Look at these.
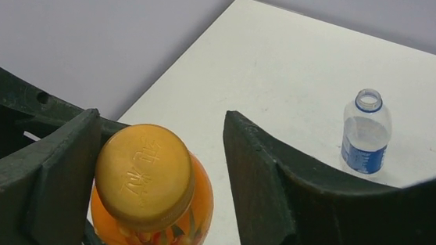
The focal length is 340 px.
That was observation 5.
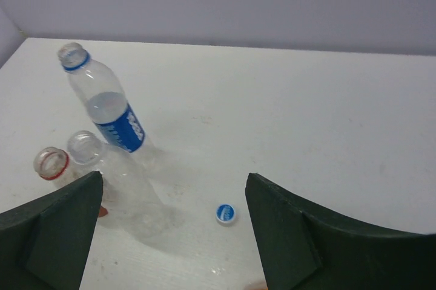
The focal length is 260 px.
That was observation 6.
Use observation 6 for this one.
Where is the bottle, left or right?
Left
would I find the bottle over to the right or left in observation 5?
Left
